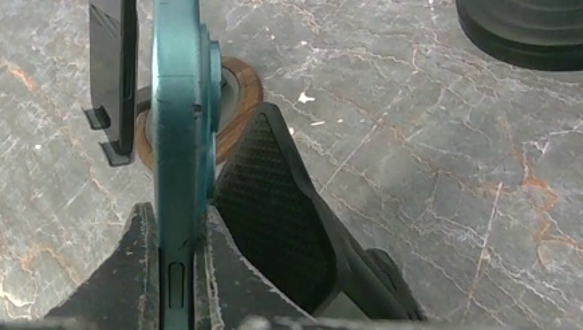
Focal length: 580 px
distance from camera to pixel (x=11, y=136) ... 463 mm
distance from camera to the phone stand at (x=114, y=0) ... 286 mm
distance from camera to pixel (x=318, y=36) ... 376 mm
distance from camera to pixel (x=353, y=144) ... 321 mm
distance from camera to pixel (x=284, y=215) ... 167 mm
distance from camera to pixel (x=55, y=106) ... 457 mm
